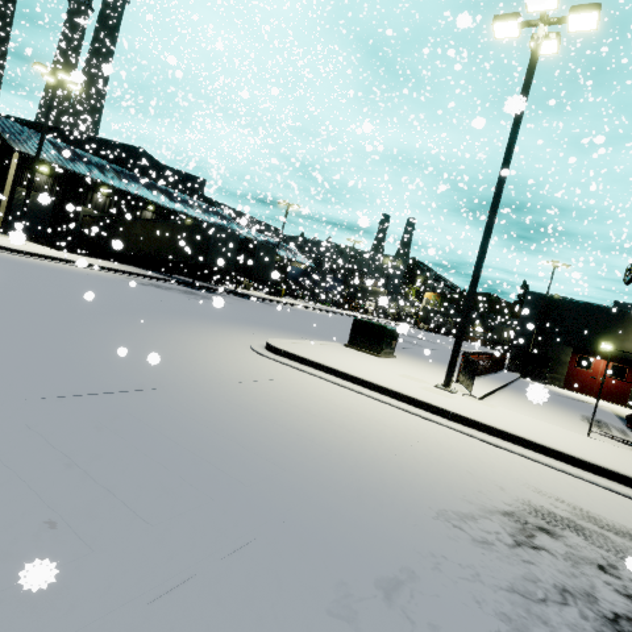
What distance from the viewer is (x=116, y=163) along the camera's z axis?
3633 cm

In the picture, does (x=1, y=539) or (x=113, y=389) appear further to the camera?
(x=113, y=389)

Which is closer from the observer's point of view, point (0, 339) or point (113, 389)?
point (113, 389)

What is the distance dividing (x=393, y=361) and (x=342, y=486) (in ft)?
33.9

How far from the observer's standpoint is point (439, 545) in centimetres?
383

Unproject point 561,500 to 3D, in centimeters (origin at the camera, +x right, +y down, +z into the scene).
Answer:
(330, 248, 590)

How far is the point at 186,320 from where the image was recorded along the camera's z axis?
13097 millimetres

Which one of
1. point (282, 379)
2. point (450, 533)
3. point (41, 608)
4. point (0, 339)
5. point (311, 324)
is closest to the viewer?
point (41, 608)

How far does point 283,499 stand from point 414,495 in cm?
164

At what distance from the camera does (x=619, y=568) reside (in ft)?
14.3

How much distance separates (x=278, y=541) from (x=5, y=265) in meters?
16.3

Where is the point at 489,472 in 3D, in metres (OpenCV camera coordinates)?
(2.50, 2.25, 6.30)

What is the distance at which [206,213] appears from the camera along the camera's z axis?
41438 mm

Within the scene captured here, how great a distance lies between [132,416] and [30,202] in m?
35.1

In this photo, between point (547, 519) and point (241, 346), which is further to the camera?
point (241, 346)

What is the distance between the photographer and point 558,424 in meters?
11.5

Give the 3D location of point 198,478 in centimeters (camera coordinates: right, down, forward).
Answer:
(-106, 144, 382)

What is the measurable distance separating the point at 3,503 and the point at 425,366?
14203 mm

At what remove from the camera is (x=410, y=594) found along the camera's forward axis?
305cm

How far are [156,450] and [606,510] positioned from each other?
19.7ft

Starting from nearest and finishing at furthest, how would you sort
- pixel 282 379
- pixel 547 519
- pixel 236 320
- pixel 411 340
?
pixel 547 519, pixel 282 379, pixel 236 320, pixel 411 340

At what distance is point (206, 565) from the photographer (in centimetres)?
277

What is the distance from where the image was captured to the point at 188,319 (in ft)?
44.4
